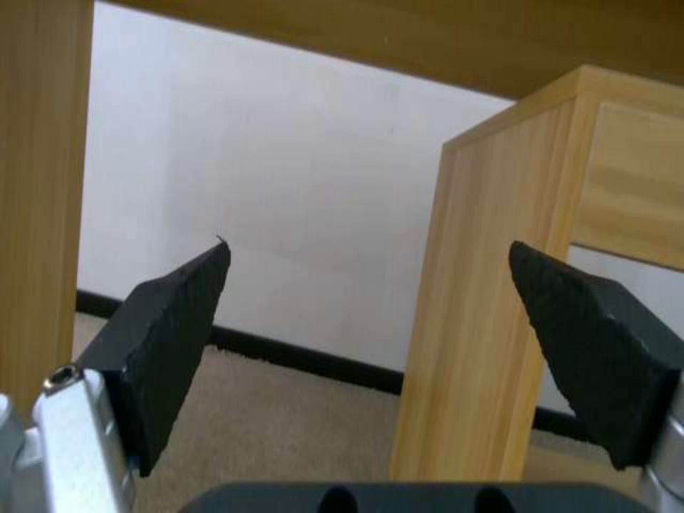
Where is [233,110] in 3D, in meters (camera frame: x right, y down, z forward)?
(-0.264, -0.263, 0.833)

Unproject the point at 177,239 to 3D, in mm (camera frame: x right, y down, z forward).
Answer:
(-418, -32, 870)

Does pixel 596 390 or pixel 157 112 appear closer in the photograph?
pixel 596 390

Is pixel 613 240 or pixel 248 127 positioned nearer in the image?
pixel 613 240

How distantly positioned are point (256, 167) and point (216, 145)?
10.4 centimetres

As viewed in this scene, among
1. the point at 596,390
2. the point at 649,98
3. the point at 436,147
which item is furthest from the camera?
the point at 436,147

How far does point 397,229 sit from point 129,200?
2.209ft

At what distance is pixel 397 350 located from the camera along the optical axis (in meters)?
0.880

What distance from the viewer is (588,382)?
8.9cm

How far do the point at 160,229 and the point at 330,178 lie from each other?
1.447 ft

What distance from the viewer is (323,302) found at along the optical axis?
873 mm

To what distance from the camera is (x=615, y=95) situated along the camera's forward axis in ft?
0.673

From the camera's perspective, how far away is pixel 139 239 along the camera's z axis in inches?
34.41

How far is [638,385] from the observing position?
0.076 m

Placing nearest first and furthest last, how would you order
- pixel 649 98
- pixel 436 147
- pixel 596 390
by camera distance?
pixel 596 390 → pixel 649 98 → pixel 436 147

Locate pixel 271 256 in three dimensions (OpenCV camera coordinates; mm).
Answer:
(-179, 0, 866)

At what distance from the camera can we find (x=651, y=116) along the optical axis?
20.4 centimetres

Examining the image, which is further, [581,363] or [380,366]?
[380,366]

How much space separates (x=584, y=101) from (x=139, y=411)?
0.250 metres

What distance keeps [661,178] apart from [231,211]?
0.804 metres

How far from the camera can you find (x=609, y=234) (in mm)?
212

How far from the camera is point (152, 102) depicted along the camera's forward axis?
0.837 m
